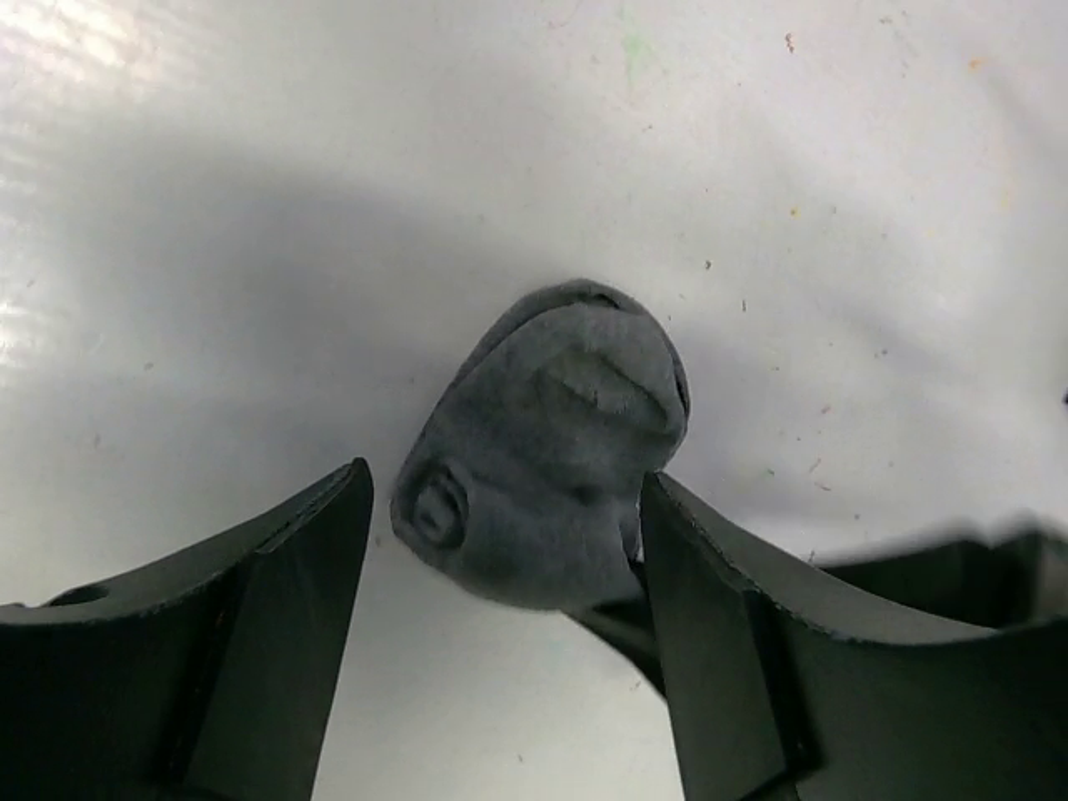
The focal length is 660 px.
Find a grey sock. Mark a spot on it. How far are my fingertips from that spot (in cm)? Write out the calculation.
Where the fingertips would meet: pixel (505, 482), depth ≈ 14.9 cm
Grey sock: pixel (543, 438), depth ≈ 20.7 cm
Ahead = object depth - fingertip depth = 20.7 - 14.9 = 5.8 cm
Right of the fingertips ≈ 1.0 cm
Down from the fingertips ≈ -0.7 cm
Straight-line distance = √(ahead² + right² + down²) = √(5.8² + 1.0² + (-0.7)²) = 5.9 cm
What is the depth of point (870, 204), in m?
0.259
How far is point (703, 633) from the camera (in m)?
0.095
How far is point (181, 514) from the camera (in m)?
0.165
